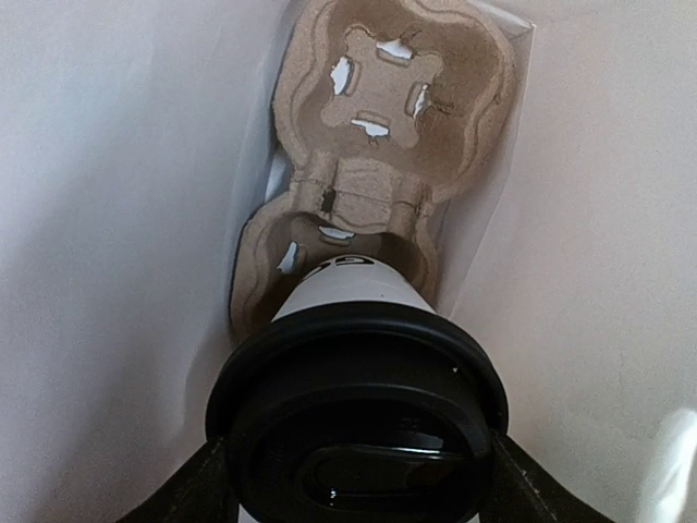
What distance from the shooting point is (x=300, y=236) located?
20.6 cm

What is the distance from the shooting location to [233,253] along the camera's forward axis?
0.179 m

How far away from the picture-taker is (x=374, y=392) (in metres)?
0.072

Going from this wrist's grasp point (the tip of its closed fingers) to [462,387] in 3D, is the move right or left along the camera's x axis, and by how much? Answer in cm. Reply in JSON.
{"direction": "right", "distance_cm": 2.4}

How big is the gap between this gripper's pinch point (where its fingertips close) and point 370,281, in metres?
0.060

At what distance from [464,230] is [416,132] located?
61mm

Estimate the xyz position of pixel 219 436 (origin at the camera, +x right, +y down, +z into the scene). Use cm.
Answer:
(-3.6, 4.8, 8.7)

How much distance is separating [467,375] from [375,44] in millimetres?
168

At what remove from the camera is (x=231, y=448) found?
0.077 metres

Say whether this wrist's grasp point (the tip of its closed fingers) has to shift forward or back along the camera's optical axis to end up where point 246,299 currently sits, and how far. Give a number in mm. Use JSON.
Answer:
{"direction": "forward", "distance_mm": 106}

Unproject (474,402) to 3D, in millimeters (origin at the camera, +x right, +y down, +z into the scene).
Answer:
(28, 34, 80)

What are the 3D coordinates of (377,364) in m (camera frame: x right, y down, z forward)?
(0.005, 0.022, 0.076)

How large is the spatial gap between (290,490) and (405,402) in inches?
1.55

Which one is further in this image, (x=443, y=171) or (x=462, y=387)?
(x=443, y=171)

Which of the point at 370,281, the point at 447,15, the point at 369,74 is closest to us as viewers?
the point at 370,281

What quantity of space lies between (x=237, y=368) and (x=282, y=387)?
0.58 inches

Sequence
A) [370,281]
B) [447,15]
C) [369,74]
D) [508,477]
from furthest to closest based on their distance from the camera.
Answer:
[369,74], [447,15], [370,281], [508,477]

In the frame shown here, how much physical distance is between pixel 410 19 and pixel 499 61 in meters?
0.050

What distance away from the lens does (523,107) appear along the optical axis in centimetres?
16.1

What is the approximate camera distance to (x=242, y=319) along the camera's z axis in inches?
8.00

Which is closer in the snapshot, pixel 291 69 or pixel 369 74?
pixel 291 69

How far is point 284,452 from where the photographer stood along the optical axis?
0.077m

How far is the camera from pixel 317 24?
152 mm

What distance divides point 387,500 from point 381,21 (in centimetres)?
20.2

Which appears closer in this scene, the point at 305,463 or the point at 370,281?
the point at 305,463

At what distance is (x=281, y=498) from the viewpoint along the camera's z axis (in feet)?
0.264

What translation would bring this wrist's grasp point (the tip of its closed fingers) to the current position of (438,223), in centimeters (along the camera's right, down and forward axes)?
(4.7, -7.5, 11.6)
